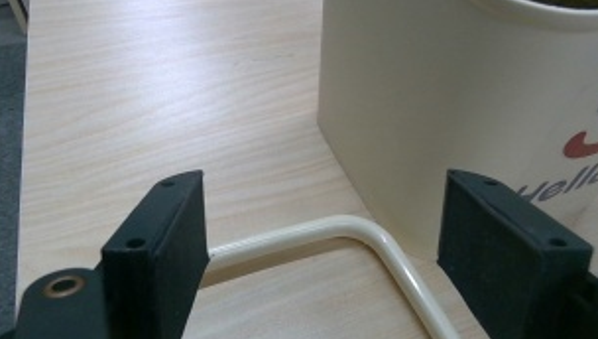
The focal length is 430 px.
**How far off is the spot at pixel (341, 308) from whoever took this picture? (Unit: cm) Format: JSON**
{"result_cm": 20.9}

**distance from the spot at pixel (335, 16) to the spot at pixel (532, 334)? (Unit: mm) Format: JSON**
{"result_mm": 189}

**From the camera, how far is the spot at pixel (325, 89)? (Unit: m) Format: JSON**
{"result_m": 0.268}

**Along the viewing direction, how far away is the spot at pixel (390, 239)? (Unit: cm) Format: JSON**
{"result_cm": 21.9}

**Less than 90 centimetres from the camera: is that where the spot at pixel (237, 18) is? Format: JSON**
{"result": true}

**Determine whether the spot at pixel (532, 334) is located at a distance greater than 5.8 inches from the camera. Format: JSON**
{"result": false}

